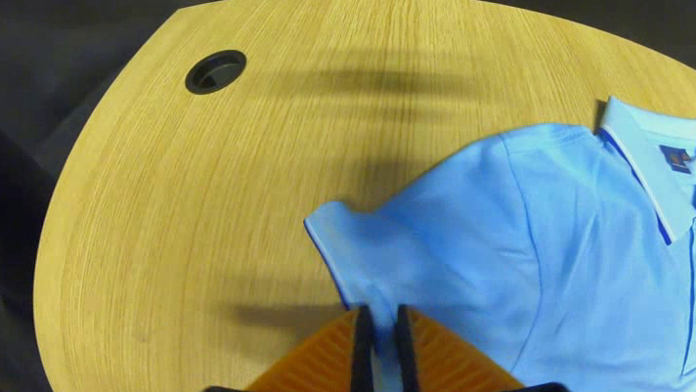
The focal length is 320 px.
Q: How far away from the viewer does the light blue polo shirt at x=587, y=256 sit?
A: 14 cm
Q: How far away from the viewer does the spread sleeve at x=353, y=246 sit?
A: 16 cm
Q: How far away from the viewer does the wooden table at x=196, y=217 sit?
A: 19 cm
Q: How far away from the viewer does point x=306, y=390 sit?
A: 8 cm
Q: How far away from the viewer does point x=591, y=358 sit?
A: 11 cm
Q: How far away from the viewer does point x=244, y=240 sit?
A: 17 cm
